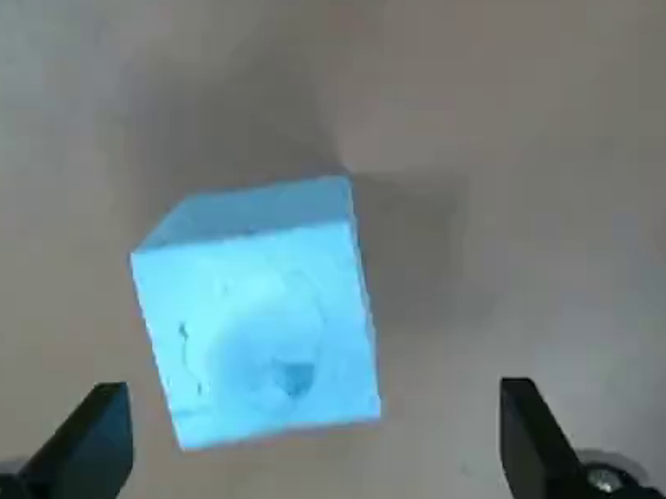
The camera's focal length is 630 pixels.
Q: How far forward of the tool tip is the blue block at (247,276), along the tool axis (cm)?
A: 1.4 cm.
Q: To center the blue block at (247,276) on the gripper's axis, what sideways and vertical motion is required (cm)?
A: 2.0 cm to the left / 2.4 cm up.
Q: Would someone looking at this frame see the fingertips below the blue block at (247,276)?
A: Yes.
